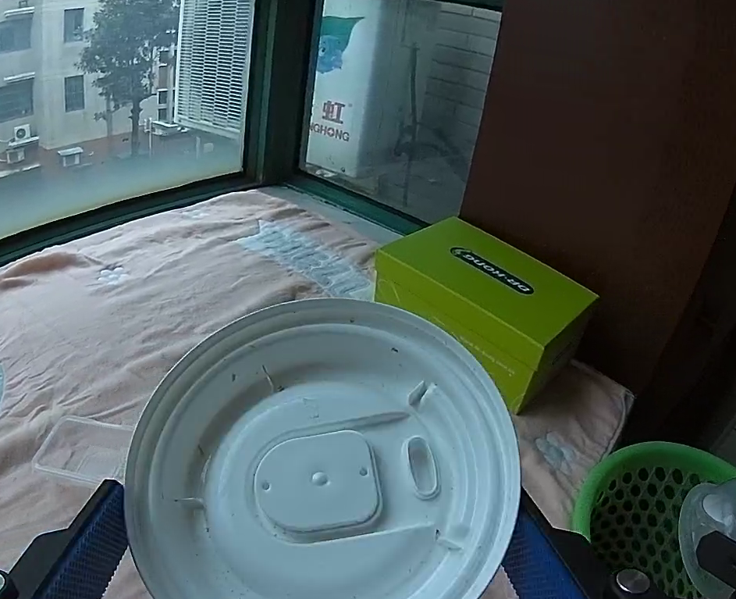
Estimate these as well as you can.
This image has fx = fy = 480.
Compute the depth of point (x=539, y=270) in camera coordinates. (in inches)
~19.9in
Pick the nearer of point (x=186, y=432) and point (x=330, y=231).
point (x=186, y=432)
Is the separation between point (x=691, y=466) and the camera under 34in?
yep
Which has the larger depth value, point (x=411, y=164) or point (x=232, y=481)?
point (x=411, y=164)
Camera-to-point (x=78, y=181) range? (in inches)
~25.3in
